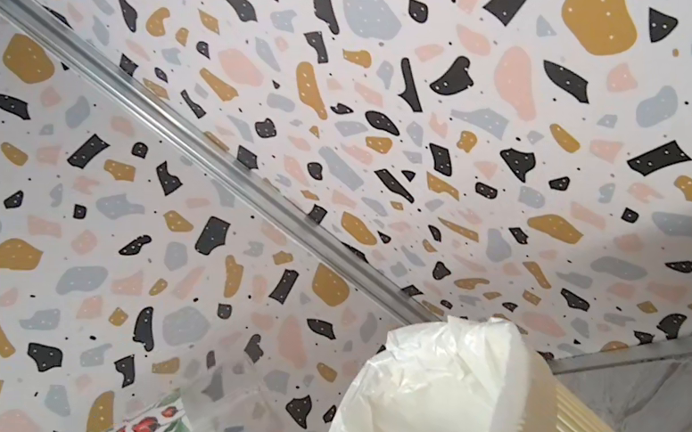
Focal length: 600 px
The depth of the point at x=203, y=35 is 29.4 in.
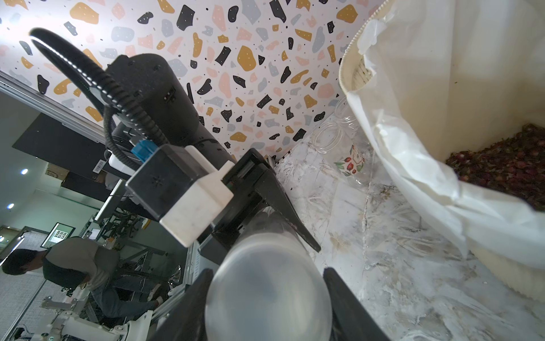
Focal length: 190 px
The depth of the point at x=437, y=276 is 11.5 in.
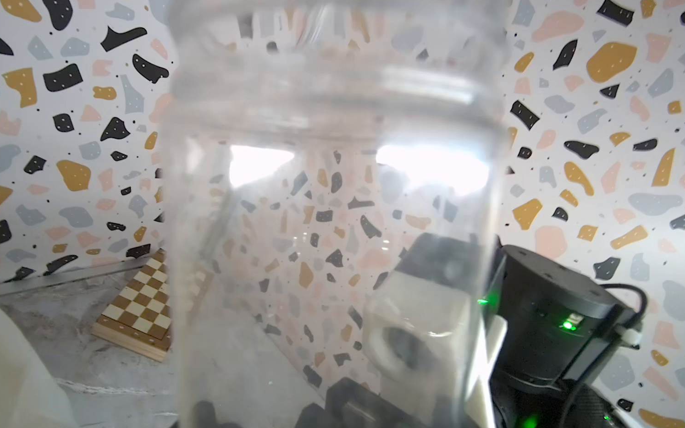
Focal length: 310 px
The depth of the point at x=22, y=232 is 18.0 in.
